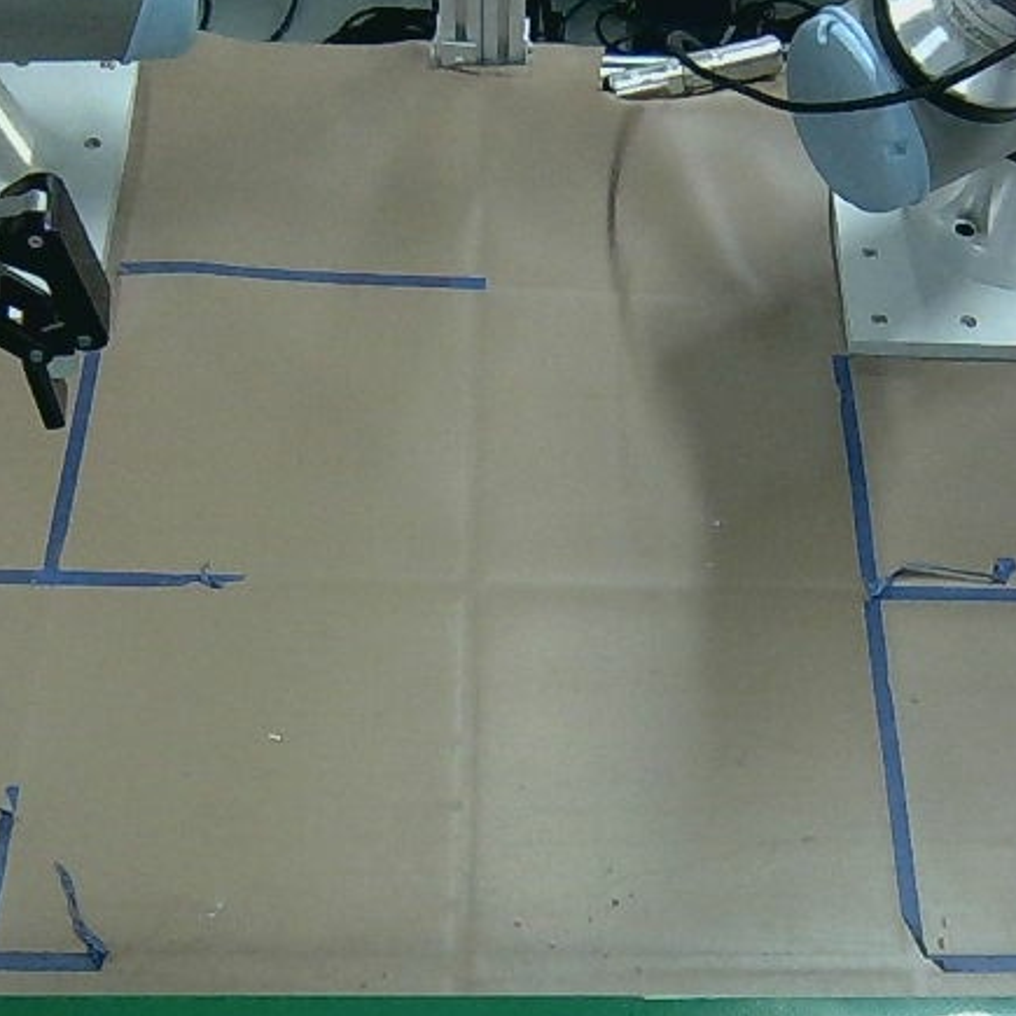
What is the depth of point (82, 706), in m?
0.92
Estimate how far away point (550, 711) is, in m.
0.93
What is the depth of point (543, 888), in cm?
87.8
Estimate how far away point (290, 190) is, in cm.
113.3
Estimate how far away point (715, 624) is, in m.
0.97
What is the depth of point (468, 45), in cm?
116.6
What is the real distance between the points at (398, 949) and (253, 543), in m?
0.28
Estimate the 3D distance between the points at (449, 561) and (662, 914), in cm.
25.9
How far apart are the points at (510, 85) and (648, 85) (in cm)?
9.9
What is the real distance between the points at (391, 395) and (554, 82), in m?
0.30
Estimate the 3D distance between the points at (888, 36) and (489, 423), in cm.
32.9
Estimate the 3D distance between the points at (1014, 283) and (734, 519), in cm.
27.3
